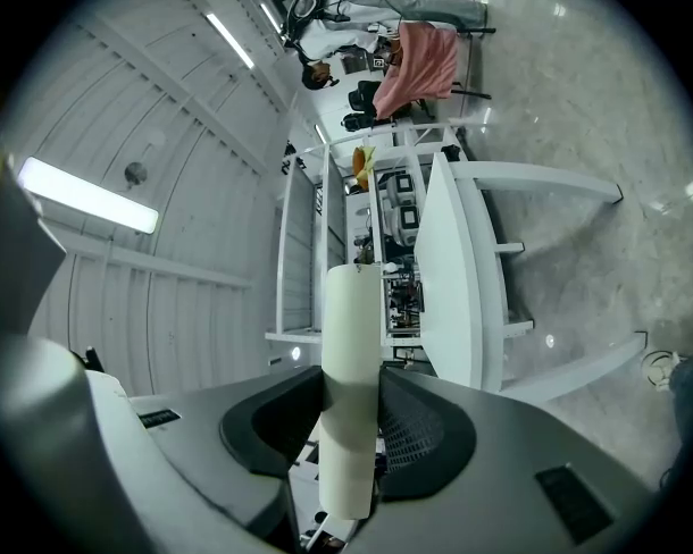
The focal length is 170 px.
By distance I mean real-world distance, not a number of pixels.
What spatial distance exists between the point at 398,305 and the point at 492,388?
13.004 ft

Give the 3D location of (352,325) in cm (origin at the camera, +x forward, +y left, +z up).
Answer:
(9.8, -0.4, -2.8)

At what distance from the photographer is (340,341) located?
3.85 inches

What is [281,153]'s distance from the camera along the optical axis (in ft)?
8.529

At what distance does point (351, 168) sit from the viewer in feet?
6.238

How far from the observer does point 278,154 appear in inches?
101.98

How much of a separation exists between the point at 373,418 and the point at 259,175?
3257mm

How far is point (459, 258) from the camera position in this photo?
0.935 ft

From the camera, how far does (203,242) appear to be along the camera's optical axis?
1582 mm

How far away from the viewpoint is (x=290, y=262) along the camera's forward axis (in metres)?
1.549

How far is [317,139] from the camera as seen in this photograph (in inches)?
155.01

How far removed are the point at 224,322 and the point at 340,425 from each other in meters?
2.227

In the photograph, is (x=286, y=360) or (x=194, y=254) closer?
(x=194, y=254)

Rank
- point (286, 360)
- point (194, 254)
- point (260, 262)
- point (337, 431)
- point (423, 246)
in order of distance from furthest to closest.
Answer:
point (286, 360), point (260, 262), point (194, 254), point (423, 246), point (337, 431)

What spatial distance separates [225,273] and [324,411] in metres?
2.273

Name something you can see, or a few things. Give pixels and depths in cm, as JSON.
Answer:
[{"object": "slab", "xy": [351, 362], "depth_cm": 9.4}]

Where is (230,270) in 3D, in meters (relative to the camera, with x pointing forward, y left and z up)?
(1.904, 1.442, 0.080)

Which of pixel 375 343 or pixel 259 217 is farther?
pixel 259 217
